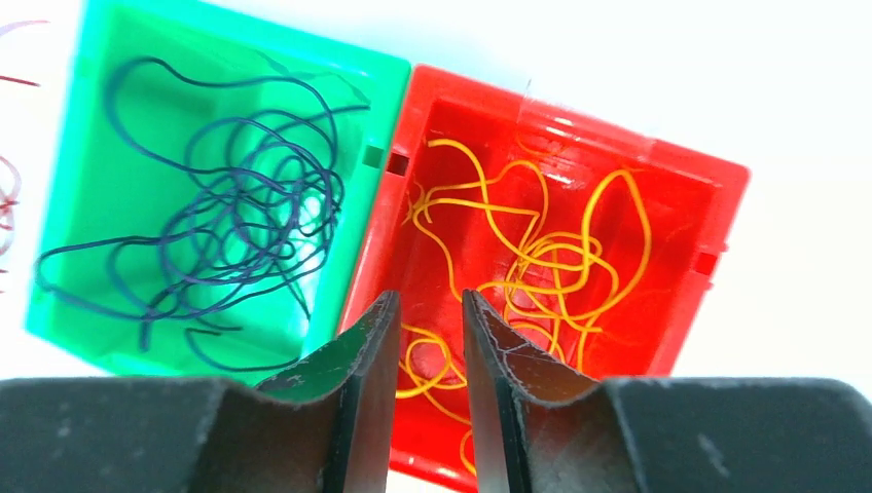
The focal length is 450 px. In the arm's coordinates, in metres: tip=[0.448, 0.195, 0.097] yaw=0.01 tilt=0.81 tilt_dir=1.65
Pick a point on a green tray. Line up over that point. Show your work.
Green tray: at (119, 192)
Spot straight below the gripper: (442, 266)
Gap right in the image ≈ -0.134 m
Gap up in the image ≈ 0.037 m
Image right, in the arm's axes = (cos(yaw), sin(yaw)) = (cos(0.01), sin(0.01)) = (1.000, 0.010)
Image up, in the arm's axes = (-sin(yaw), cos(yaw)) = (-0.010, 1.000)
Move = gap right × image right + gap up × image up = -0.134 × (1.000, 0.010) + 0.037 × (-0.010, 1.000) = (-0.134, 0.036) m
New position = tip + move = (0.448, 0.195) + (-0.134, 0.036) = (0.314, 0.231) m
Length of the move = √((-0.134)² + 0.036²) = 0.139 m
Lined up before the move (within 0.02 m)? 0.139 ≥ 0.02, so no
